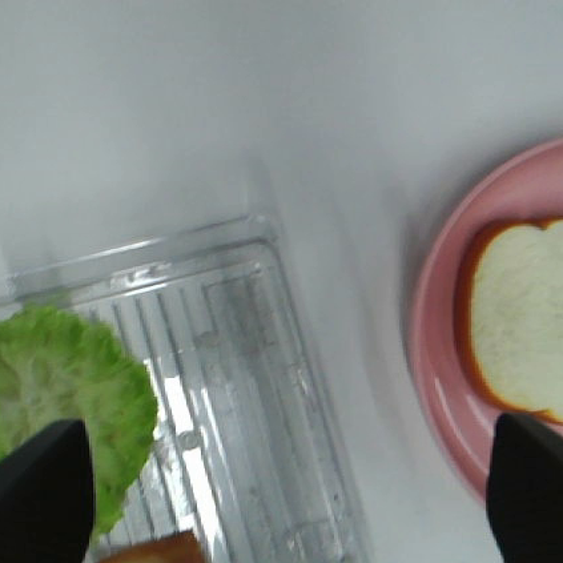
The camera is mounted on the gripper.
If the gripper needs to reach the lettuce, does it go left or right from the camera's viewpoint?
Left.
Suppose the picture is shown in a mirror. Does the lettuce then appear on the right?
Yes.
